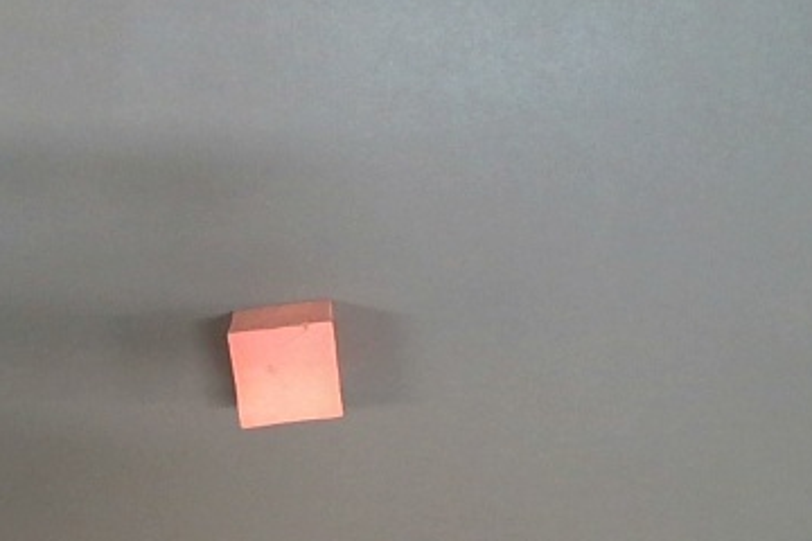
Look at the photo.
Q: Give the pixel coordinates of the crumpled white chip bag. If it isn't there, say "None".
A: None
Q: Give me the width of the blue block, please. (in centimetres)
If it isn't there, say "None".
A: None
